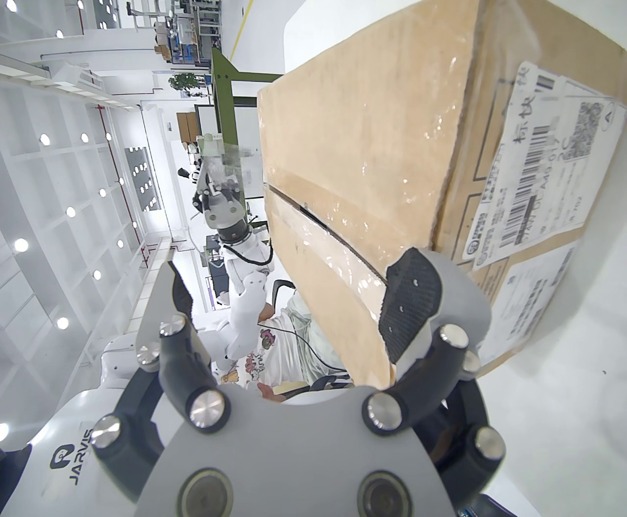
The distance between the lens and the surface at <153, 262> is 6.28 meters.
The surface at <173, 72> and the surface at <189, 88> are 0.46 meters apart.
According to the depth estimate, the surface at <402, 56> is 0.09 meters from the camera.
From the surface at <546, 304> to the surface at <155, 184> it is 7.69 meters.
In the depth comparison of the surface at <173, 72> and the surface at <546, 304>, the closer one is the surface at <546, 304>.
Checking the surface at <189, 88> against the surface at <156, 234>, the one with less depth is the surface at <189, 88>.
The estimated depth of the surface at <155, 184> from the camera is 6.29 meters.
